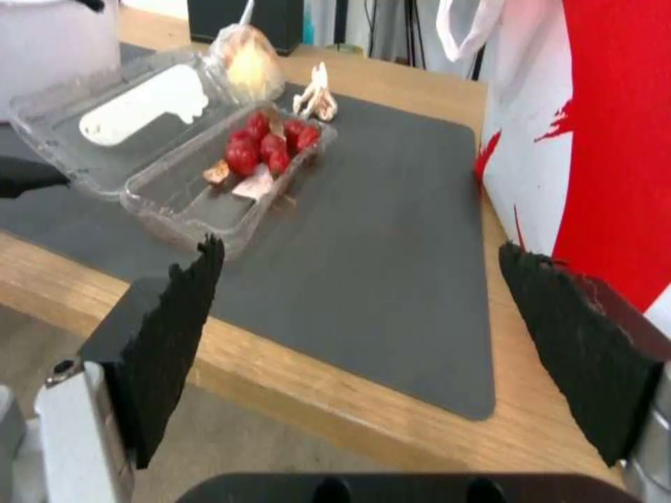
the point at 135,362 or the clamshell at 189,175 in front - The point at 135,362.
